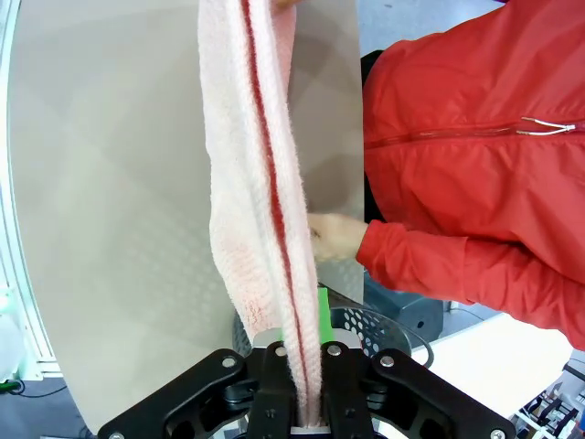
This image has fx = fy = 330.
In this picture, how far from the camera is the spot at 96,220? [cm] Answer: About 45 centimeters from the camera.
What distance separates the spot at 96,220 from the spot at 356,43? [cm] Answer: 53 centimeters or so.
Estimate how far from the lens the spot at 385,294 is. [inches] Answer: 54 inches or so.
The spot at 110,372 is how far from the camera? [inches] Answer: Looks like 20 inches.
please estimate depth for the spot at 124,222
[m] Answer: Maybe 0.46 meters.
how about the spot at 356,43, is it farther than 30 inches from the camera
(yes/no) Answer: no
